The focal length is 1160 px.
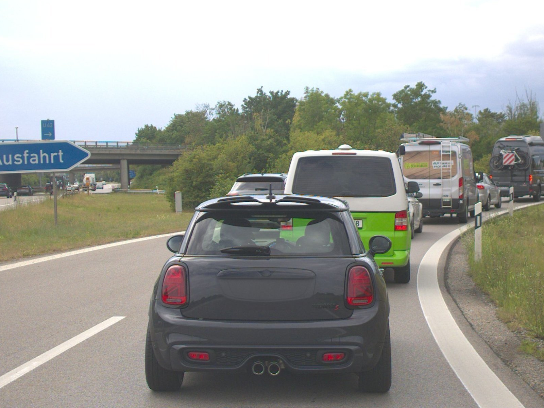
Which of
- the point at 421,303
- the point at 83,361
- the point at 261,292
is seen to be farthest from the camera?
the point at 421,303

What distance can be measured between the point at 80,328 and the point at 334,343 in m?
4.92

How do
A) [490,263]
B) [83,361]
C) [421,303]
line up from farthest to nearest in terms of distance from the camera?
[490,263] > [421,303] > [83,361]

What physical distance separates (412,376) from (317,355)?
1.66 meters

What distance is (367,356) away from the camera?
307 inches

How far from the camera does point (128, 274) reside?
60.0 ft

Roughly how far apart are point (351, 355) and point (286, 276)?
69 centimetres

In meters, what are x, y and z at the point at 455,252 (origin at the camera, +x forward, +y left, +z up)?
(22.98, -3.63, -0.96)

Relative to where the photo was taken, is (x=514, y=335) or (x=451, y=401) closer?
(x=451, y=401)

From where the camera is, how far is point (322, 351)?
25.4 feet

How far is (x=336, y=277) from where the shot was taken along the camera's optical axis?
26.0 ft

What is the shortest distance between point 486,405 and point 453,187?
86.7 ft

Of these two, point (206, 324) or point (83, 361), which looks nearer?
point (206, 324)

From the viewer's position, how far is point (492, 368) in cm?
953

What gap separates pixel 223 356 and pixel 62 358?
2.77 metres

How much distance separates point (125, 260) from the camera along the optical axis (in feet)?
69.1

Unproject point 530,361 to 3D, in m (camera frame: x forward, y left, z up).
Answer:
(10.39, -2.31, -1.40)

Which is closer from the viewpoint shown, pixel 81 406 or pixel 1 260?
pixel 81 406

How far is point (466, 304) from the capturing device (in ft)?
48.8

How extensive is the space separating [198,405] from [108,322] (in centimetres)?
472

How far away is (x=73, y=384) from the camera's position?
882 cm

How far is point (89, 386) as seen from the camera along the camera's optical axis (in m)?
8.74

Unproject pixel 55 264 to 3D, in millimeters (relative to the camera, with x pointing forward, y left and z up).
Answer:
(19959, 3696, -1030)
